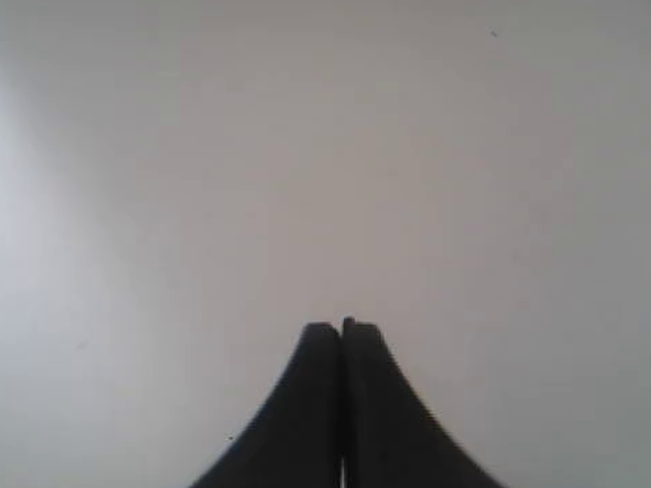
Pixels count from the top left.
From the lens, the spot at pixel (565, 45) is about 36.4 centimetres away.
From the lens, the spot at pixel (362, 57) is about 39.0 centimetres away.
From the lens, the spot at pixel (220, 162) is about 34.3 centimetres away.
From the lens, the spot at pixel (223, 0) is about 47.4 centimetres away.
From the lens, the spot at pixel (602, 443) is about 21.4 centimetres away.
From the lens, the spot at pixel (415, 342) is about 25.0 centimetres away.
